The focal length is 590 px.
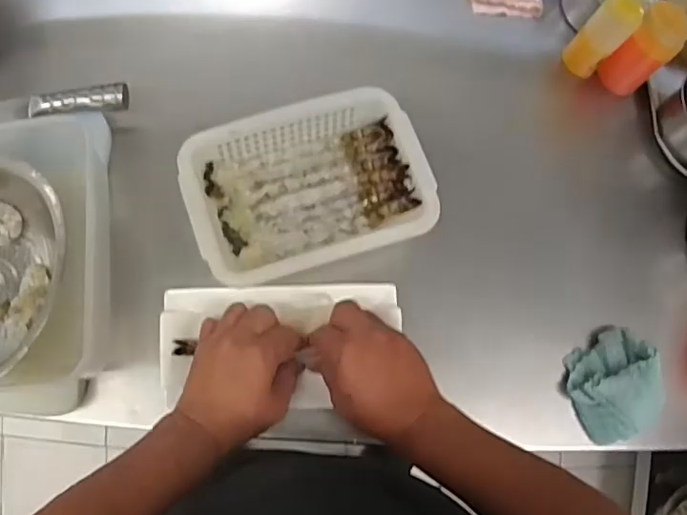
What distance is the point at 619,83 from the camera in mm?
690

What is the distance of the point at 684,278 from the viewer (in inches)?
27.14

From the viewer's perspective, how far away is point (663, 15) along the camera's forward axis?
557 mm

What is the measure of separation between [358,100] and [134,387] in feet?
1.244

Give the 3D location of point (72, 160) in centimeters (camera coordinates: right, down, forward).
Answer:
(-28.0, -10.9, 56.6)

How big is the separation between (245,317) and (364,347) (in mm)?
114

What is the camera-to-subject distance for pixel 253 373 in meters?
0.485

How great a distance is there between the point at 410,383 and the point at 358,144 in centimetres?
25.6

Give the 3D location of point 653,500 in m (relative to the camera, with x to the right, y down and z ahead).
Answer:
(0.797, 0.561, 1.224)

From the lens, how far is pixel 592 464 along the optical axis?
1.380 meters

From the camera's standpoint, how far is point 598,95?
754 millimetres

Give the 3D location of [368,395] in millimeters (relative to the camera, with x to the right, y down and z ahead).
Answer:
(21, 112, 472)

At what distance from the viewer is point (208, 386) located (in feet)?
1.558

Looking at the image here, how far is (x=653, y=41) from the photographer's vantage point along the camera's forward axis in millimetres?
592

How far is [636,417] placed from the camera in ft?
1.910
